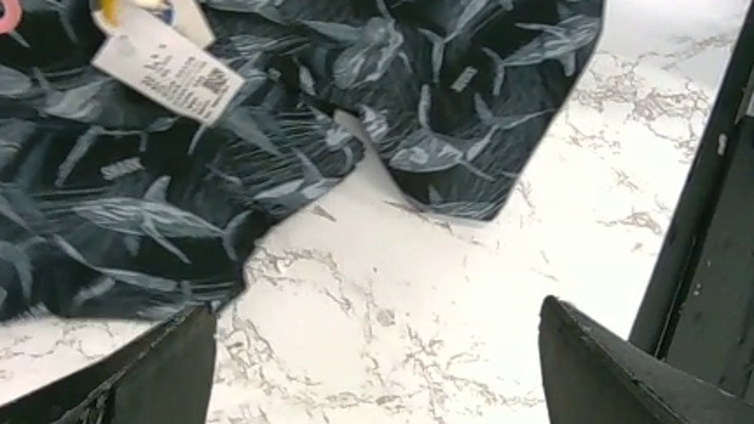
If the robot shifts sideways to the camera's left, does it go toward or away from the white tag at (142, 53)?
Toward.

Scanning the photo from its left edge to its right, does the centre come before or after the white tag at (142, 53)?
After.

